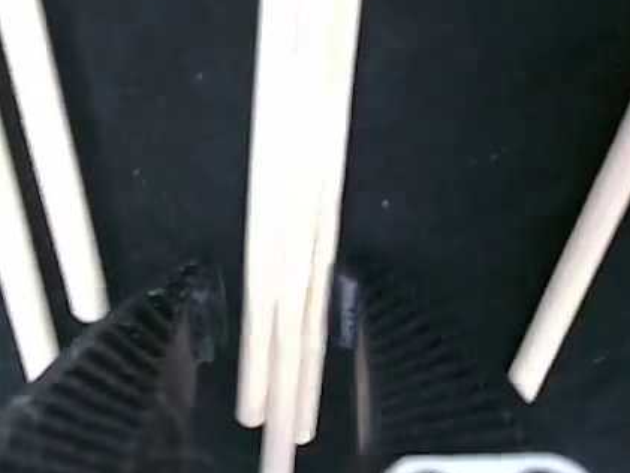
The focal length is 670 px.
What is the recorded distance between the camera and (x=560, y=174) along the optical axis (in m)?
0.12

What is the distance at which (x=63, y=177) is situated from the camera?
0.11 meters

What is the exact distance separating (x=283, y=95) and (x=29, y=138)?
0.04 m

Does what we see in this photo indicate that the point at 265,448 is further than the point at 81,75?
Yes

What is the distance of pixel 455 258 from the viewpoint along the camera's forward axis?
123mm

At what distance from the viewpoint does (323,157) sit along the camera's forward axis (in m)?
0.11

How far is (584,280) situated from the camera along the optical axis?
12.5 cm

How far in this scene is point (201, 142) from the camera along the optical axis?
0.361 feet

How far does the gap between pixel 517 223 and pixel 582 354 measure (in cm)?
3.2

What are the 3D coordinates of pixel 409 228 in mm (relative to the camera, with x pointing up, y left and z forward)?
(1, -17, 120)

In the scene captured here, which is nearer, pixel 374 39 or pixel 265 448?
pixel 374 39

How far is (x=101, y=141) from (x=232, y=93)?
0.075ft

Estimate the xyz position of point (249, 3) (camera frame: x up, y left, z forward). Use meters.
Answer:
(0.035, 0.010, 0.101)

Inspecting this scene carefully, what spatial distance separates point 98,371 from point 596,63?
0.09 m

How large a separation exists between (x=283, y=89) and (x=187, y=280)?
3.6 cm

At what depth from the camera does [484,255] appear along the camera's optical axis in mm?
123

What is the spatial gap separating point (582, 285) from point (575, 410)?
3.0 centimetres

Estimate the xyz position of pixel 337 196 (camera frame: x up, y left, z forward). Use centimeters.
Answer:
(0.7, -0.4, 11.5)

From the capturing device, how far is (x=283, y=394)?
0.431 ft

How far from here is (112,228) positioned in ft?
0.38
